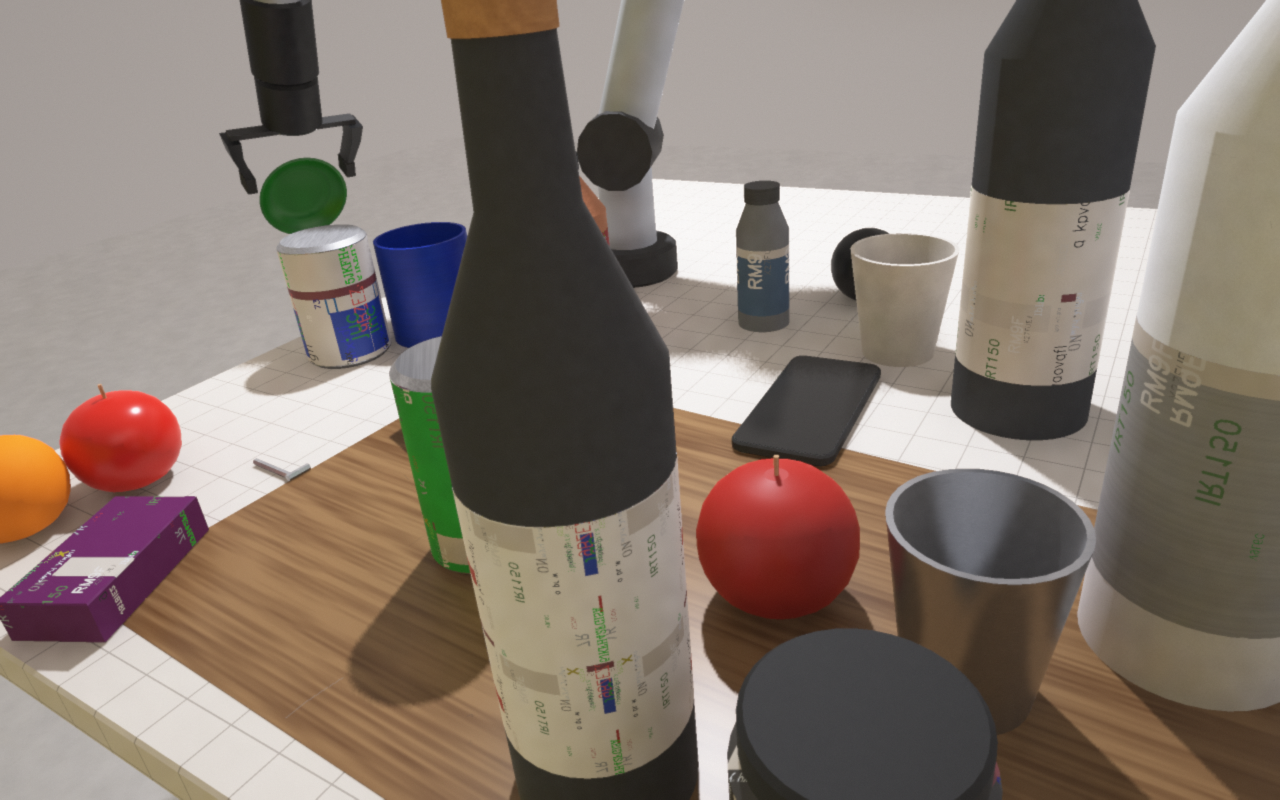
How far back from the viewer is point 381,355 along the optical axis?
769 millimetres

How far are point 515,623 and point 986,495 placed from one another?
214mm

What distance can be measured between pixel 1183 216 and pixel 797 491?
0.613 feet

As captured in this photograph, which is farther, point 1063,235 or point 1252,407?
point 1063,235

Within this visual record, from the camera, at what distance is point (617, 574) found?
27.0 cm

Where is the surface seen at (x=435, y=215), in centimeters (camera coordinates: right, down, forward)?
(-103.8, -93.7, 435.9)

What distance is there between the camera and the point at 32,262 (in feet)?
13.72

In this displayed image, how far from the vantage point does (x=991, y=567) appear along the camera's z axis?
38.2 centimetres

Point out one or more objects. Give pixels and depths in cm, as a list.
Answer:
- bottle (561, 443): 24.4 cm
- can (335, 295): 71.8 cm

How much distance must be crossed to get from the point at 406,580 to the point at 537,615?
23.0 cm

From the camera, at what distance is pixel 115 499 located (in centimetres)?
53.2

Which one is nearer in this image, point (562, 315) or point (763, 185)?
point (562, 315)

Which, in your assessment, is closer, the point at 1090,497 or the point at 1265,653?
the point at 1265,653

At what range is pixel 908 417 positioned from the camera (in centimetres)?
59.6

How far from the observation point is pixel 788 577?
38.9 cm

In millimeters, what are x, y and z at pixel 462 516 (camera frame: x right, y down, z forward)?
(-57, 38, 277)

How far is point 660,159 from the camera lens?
5104 mm

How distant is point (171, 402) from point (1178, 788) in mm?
728
